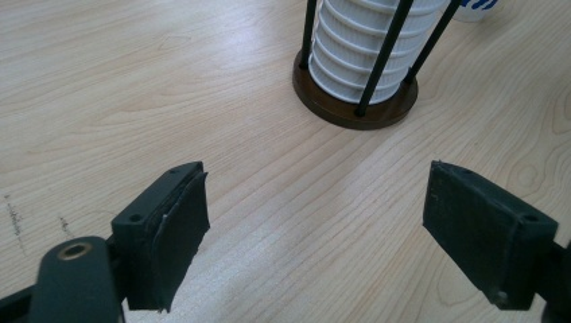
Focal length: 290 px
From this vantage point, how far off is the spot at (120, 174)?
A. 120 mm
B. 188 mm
B. 188 mm
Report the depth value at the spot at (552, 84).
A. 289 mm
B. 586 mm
A. 289 mm
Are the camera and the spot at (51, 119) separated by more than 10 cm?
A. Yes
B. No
A. Yes
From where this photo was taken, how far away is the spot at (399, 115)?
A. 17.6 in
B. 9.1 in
B. 9.1 in
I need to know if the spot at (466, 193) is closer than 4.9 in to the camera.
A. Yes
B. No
A. Yes
